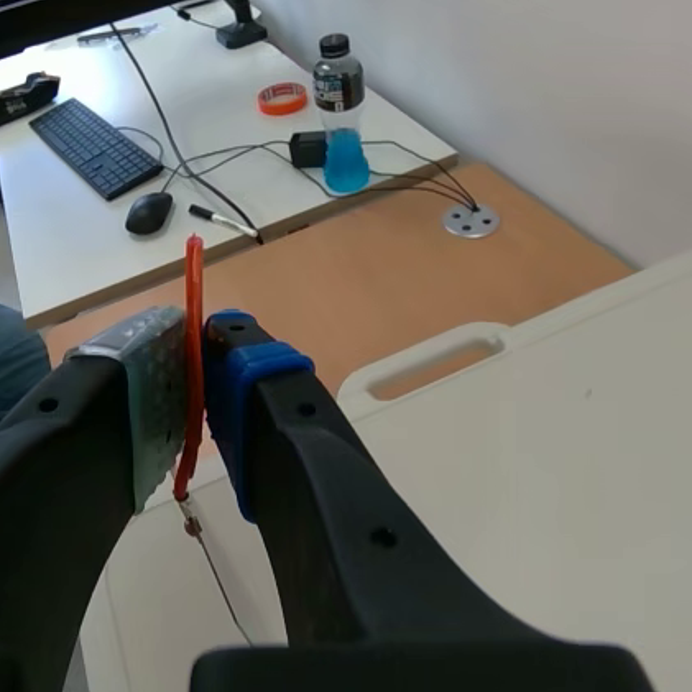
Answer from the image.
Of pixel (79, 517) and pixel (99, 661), pixel (99, 661) is lower.
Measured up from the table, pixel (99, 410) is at 29 centimeters.
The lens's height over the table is 36 centimeters.
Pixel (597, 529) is 0 centimeters above the table.
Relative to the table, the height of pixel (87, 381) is 29 centimeters.
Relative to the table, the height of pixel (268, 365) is 28 centimeters.
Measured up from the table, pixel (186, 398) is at 26 centimeters.
